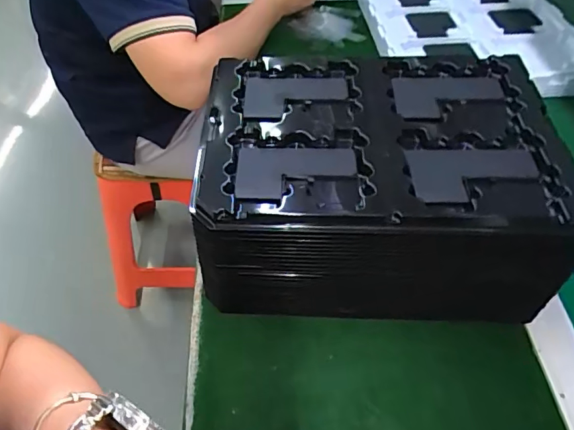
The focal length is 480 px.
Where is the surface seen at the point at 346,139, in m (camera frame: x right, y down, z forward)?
(0.049, -0.063, 0.414)

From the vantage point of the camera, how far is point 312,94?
1.507ft

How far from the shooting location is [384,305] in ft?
1.41

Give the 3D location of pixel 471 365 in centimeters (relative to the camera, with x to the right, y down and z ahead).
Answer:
(15.5, 12.8, 42.1)

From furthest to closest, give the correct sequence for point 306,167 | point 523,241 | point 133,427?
1. point 306,167
2. point 523,241
3. point 133,427

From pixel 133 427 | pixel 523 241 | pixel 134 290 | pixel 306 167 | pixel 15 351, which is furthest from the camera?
pixel 134 290

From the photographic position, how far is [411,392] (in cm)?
40.2

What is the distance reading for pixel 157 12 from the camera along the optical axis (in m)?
0.61

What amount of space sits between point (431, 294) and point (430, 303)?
0.047 ft

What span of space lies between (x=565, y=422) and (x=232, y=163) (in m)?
0.33

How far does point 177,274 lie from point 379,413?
2.890 ft

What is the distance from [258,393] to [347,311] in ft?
0.36

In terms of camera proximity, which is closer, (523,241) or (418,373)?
(523,241)

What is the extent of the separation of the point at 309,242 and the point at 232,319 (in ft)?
0.40

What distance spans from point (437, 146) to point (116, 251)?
3.037 feet

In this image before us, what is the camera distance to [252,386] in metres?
0.40

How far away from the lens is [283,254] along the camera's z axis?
38.1cm

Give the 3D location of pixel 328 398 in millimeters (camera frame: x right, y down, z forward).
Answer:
(33, 150, 392)

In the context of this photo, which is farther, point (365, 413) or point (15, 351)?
point (365, 413)

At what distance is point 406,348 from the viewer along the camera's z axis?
1.406 ft

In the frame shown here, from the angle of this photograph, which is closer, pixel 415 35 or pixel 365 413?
pixel 365 413

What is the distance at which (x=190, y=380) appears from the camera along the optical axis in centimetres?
40.1

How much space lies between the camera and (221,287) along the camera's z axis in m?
0.41
